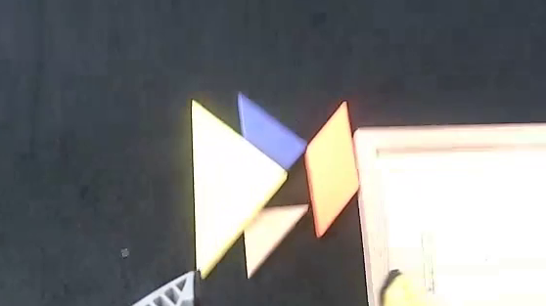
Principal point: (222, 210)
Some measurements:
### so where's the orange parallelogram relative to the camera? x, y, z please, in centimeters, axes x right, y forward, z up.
(5.8, 23.7, 2.2)

